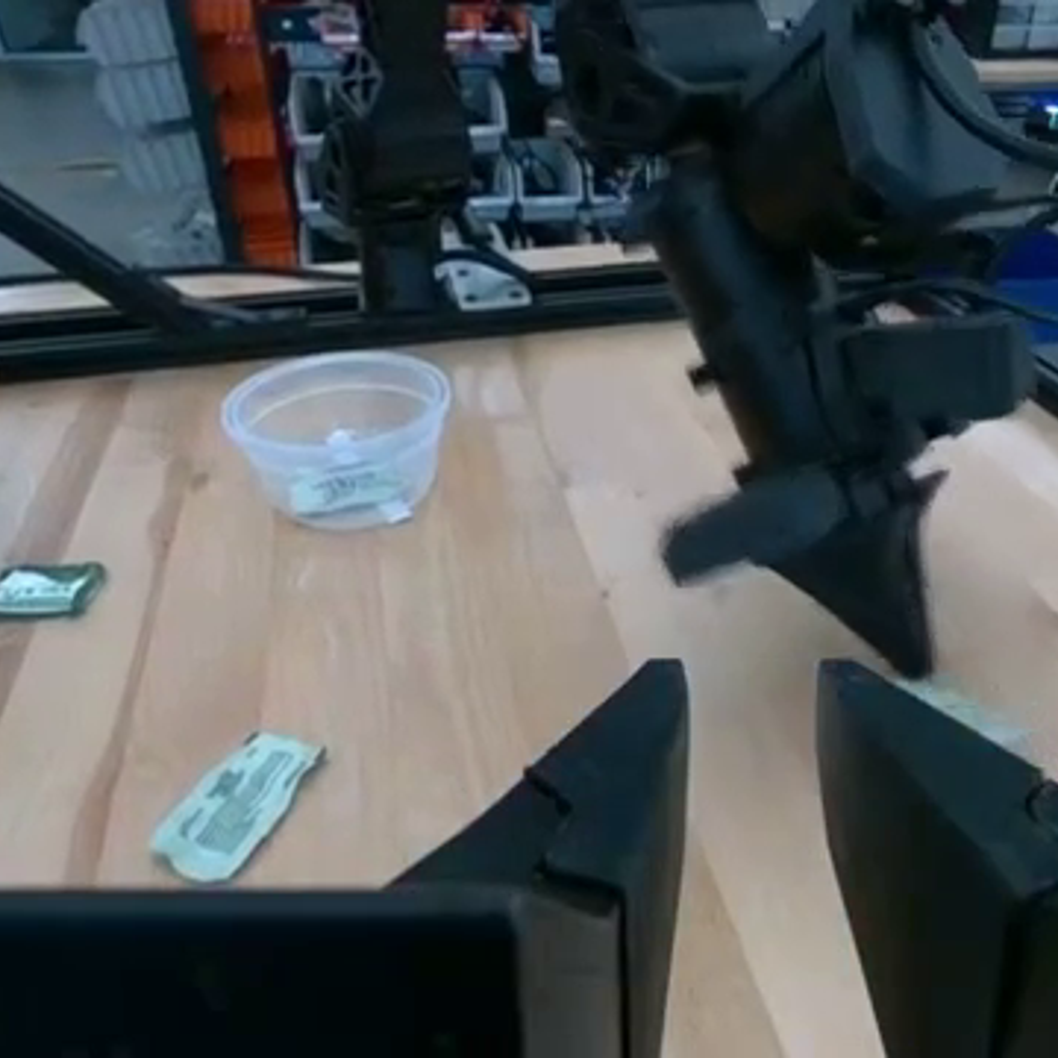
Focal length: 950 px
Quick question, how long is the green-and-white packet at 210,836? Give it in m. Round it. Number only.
0.06
